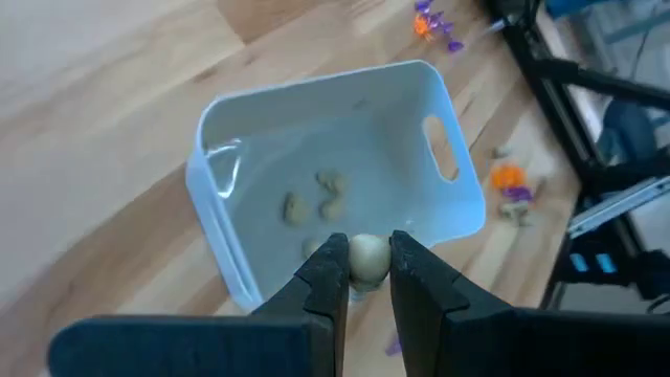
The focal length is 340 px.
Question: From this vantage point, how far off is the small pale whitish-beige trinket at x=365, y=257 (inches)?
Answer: Roughly 3.9 inches

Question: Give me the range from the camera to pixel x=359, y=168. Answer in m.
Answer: Roughly 0.306 meters

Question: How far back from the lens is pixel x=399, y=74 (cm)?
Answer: Roughly 25.8 centimeters

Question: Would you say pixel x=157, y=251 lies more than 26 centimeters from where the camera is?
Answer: No

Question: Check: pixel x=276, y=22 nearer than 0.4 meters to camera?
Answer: Yes

